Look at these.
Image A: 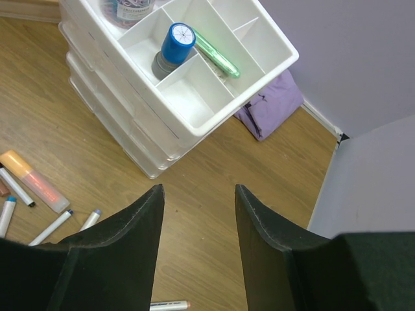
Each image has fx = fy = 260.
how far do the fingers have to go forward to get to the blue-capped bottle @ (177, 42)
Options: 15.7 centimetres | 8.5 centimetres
15.7 centimetres

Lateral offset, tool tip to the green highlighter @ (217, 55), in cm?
1.8 centimetres right

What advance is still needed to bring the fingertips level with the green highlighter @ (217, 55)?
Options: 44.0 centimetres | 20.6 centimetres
20.6 centimetres

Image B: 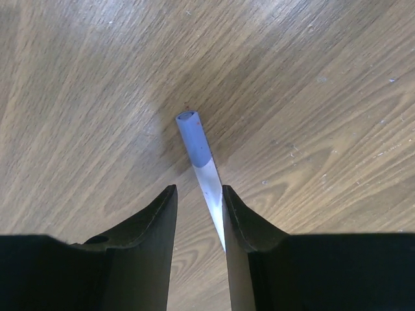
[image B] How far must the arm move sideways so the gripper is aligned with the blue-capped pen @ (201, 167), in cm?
0.2 centimetres right

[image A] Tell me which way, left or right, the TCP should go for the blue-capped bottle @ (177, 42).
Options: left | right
left

